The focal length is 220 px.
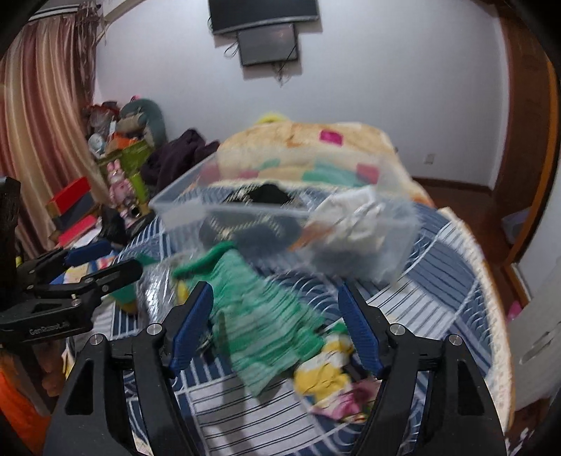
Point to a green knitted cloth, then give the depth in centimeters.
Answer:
(259, 316), 13.0 centimeters

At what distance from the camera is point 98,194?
131.7 cm

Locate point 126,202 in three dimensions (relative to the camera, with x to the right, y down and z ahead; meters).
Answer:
(-0.754, -0.156, 0.914)

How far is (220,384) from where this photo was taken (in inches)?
4.97

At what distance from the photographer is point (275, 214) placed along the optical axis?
166mm

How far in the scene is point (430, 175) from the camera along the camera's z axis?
1.450 m

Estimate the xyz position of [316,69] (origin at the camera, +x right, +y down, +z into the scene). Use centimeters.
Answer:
(28.5, -110.0, 113.2)

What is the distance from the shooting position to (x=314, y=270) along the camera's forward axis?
19.9 cm

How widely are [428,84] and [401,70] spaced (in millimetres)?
241

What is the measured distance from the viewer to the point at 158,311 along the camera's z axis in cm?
14.4

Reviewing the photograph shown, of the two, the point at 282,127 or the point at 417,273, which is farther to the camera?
the point at 282,127

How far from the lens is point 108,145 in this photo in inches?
45.50

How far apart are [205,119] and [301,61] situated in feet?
2.763

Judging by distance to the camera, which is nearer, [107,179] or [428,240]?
[428,240]

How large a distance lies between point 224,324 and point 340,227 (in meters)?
0.106

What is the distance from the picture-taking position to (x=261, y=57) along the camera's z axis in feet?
3.516

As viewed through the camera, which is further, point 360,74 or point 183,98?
point 183,98

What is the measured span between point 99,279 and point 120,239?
666 mm
